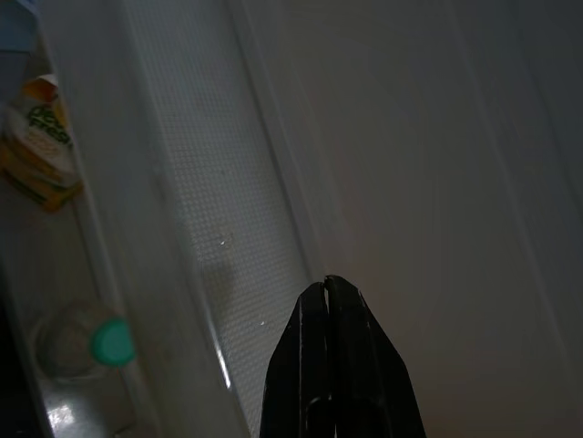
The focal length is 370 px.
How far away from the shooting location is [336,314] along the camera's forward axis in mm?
84

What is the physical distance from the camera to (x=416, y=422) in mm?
65

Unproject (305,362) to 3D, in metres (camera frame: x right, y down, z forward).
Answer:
(0.003, 0.030, 0.074)

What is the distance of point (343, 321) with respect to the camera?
3.15 inches

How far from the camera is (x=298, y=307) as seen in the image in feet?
0.29

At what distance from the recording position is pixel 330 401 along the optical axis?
0.07 metres

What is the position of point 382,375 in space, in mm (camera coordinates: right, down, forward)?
(17, 30, 69)

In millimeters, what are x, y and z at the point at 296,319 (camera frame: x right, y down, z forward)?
(1, 25, 86)

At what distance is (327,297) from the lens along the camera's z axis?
0.323 feet

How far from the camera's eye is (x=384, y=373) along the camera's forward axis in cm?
7.0

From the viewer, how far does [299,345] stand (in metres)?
0.08

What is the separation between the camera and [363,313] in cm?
8.4
